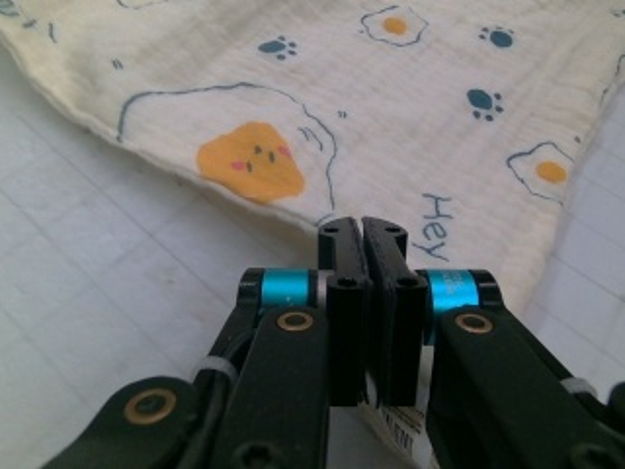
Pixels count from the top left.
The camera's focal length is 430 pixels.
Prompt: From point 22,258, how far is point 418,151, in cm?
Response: 12.9 centimetres

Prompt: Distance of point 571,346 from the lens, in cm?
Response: 11.9 centimetres

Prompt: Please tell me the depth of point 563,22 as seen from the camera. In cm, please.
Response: 20.4 centimetres

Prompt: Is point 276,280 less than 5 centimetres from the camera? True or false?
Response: false

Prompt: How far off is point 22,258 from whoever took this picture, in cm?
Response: 11.9 centimetres

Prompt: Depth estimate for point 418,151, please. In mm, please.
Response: 152 millimetres

